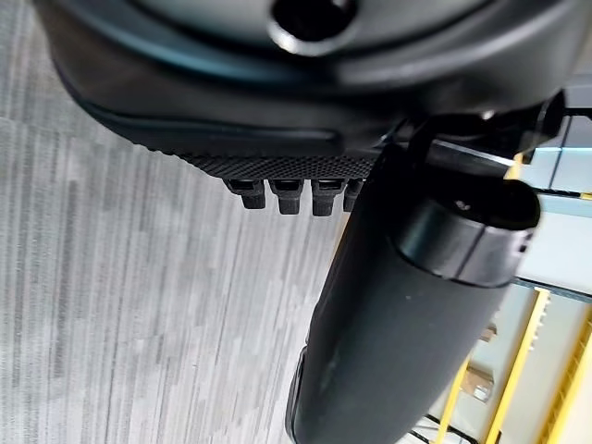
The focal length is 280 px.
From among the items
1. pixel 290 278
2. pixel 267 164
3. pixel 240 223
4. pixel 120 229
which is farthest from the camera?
pixel 290 278

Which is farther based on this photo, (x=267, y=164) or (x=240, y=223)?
(x=240, y=223)

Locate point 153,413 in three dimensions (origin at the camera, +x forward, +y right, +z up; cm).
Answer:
(82.5, -46.4, -52.4)

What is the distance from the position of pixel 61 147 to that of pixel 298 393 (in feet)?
2.226

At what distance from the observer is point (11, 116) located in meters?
0.458

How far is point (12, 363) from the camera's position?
539mm

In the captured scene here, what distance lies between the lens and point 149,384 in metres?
0.793

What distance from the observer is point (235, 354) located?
104.1cm

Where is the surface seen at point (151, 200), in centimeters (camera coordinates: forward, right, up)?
(67.4, -38.4, 8.5)

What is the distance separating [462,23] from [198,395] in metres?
1.147

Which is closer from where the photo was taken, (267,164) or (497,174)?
(497,174)

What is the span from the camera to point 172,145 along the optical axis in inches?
2.45

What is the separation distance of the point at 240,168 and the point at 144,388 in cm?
93.4

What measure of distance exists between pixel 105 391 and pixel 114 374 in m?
0.045

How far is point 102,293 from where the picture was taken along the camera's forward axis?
64.1cm

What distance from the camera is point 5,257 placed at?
49.7cm

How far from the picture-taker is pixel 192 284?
0.824m

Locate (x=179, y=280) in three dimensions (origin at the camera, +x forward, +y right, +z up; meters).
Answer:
(0.790, -0.369, -0.128)

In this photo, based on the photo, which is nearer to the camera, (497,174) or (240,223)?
(497,174)

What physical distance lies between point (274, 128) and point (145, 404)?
39.72 inches

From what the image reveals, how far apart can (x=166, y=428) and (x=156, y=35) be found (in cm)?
113.0

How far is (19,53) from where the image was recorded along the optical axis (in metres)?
0.446

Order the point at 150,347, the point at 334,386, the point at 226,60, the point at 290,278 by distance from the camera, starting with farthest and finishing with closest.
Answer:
the point at 290,278, the point at 150,347, the point at 334,386, the point at 226,60
